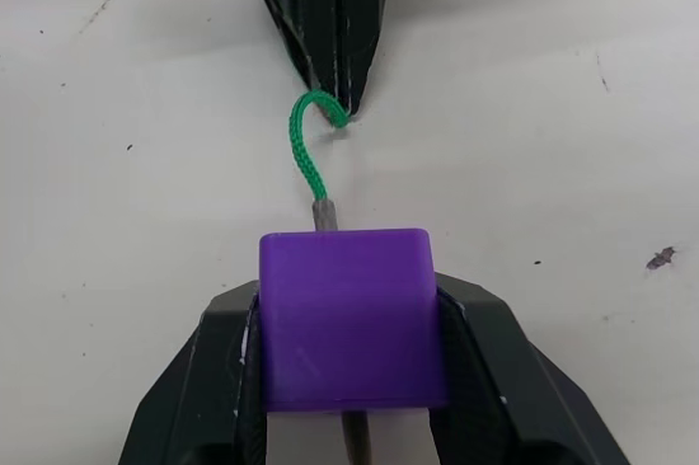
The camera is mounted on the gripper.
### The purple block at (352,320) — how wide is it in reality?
2.9 cm

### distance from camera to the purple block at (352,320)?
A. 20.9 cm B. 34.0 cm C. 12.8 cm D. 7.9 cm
D

